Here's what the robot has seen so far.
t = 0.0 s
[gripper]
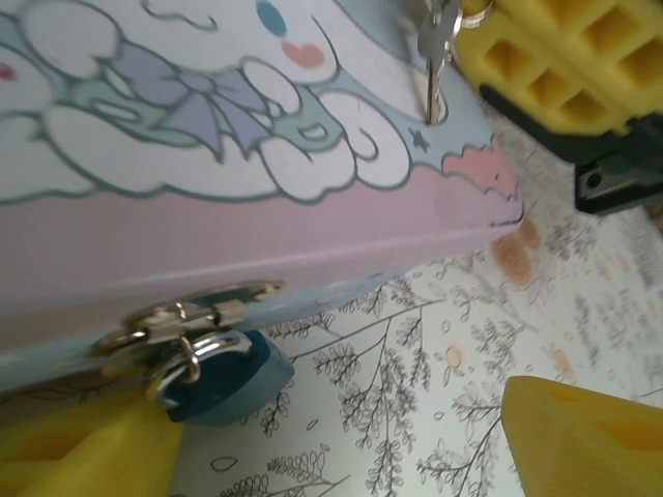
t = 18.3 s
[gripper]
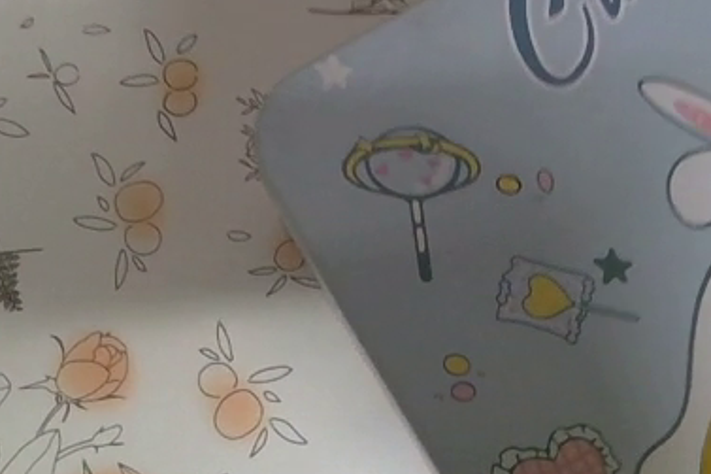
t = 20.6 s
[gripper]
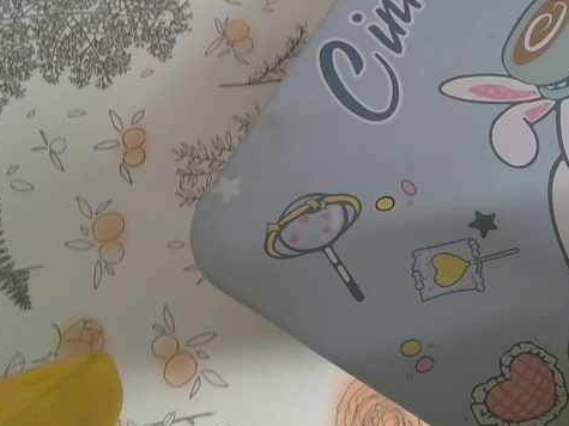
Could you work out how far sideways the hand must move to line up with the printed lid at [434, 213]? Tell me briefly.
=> 0.018 m right, roughly.
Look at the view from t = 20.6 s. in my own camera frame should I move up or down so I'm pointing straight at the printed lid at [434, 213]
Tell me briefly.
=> Up, in the camera frame.
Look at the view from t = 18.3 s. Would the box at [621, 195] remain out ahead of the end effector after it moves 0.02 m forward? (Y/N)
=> Y
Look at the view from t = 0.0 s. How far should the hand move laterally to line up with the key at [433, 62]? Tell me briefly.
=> It comes to 0.021 m right.
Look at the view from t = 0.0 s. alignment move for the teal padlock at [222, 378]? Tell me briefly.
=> The offset is 0.026 m left and 0.010 m up.
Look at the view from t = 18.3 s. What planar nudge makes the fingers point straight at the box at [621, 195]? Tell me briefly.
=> It needs 0.050 m right and 0.012 m up.
